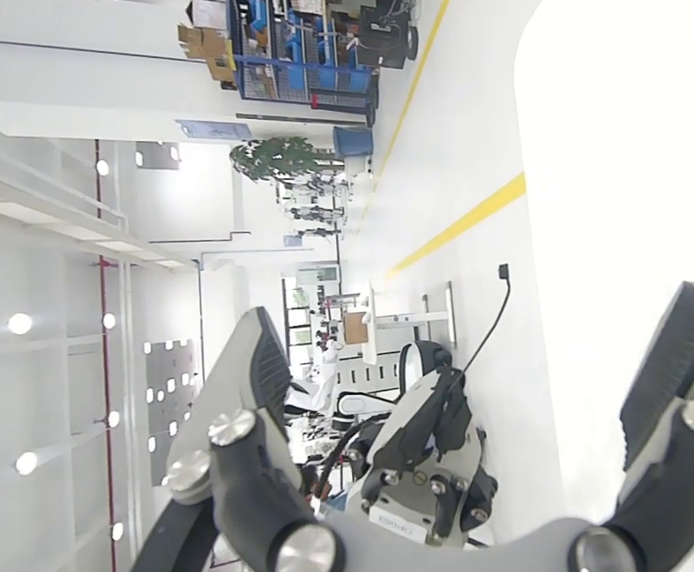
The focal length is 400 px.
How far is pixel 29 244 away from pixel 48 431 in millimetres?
2208

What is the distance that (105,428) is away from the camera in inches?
260.67

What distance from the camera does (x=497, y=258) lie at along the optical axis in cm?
196.9

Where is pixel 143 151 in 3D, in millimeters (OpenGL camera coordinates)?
(-2878, 2059, -7094)

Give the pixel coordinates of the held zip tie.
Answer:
(503,271)

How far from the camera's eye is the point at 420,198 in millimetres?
3403

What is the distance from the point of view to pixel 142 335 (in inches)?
279.96

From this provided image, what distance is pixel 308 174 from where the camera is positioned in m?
6.144

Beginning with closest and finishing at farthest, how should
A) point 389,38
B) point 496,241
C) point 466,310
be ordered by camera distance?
point 496,241 < point 466,310 < point 389,38

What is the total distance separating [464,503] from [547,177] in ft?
1.099

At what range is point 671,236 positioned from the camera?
0.225m

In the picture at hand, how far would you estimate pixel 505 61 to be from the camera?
67.96 inches

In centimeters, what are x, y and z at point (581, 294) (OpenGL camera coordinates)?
(22.5, -0.9, -33.3)

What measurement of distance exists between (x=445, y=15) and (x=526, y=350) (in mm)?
2264

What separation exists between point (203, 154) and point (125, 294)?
7.868ft

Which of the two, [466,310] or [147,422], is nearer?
[466,310]

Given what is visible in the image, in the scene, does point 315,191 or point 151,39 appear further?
point 315,191

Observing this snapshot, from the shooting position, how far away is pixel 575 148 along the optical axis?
330 millimetres
